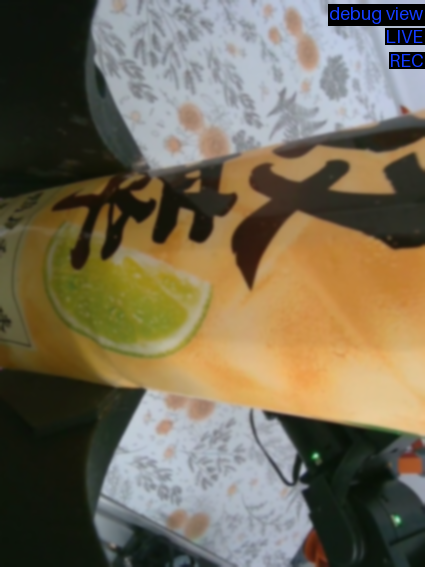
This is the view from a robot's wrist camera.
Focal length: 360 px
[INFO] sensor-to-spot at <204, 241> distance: 61 mm
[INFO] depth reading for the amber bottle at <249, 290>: 57 mm
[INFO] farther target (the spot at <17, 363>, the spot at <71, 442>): the spot at <17, 363>
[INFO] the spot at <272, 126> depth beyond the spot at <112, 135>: 373 mm
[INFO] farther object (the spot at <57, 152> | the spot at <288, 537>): the spot at <288, 537>
